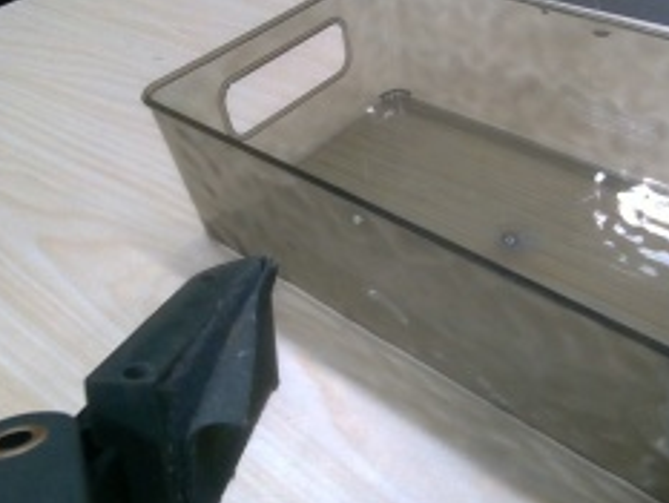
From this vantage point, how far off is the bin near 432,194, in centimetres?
31.0 cm

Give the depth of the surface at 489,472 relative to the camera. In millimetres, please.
208 mm

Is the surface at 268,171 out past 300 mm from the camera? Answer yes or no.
No

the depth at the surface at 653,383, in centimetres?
15.2 cm

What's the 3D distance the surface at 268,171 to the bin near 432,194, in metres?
0.111 m

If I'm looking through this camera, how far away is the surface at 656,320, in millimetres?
237 mm

